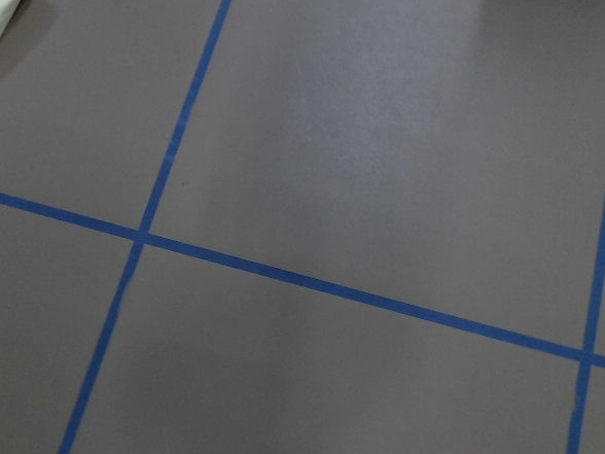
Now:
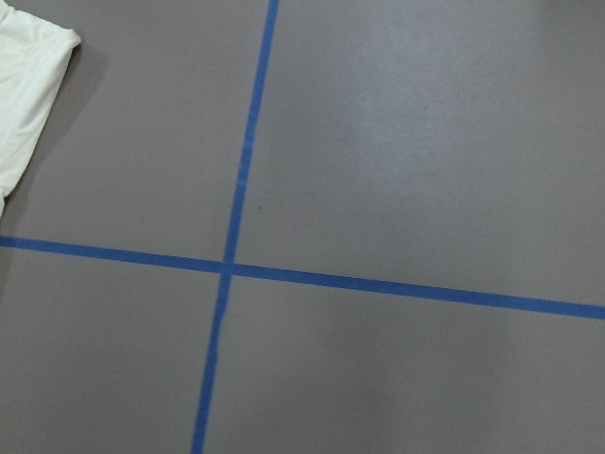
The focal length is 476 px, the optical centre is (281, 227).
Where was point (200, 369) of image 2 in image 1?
[99, 329]
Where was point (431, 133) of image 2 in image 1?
[354, 140]
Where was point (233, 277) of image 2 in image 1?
[145, 246]
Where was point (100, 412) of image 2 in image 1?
out of view
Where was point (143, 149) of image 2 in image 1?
[78, 109]
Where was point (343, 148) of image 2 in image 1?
[271, 141]
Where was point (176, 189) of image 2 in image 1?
[104, 154]
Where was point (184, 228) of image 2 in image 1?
[106, 192]
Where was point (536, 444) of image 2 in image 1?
[392, 434]
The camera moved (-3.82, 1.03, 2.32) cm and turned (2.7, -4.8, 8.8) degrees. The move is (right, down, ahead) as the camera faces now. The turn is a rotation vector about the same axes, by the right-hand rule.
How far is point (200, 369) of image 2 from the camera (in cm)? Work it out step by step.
Match in image 1: (99, 329)
Lens distortion: small
Corrected for the turn = (99, 329) rotated by (-2.7, 4.8, -8.8) degrees = (160, 373)
Shift in x = 160 - 200 = -40 px
Pixels from centre = 160 - 281 = -121 px
Depth = (focal length * move right - pixels from centre * move ahead) / shift = (476 * (-3.82) - (-121) * 2.32) / (-40) = (-1818.32 - (-280.72)) / (-40) = -1537.6 / (-40) = 38.4 cm
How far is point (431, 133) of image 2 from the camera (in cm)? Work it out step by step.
Match in image 1: (354, 140)
Lens distortion: small
Corrected for the turn = (354, 140) rotated by (-2.7, 4.8, -8.8) degrees = (382, 149)
Shift in x = 382 - 431 = -49 px
Pixels from centre = 382 - 281 = 101 px
Depth = (focal length * move right - pixels from centre * move ahead) / shift = (476 * (-3.82) - 101 * 2.32) / (-49) = (-1818.32 - 234.32) / (-49) = -2052.64 / (-49) = 41.9 cm
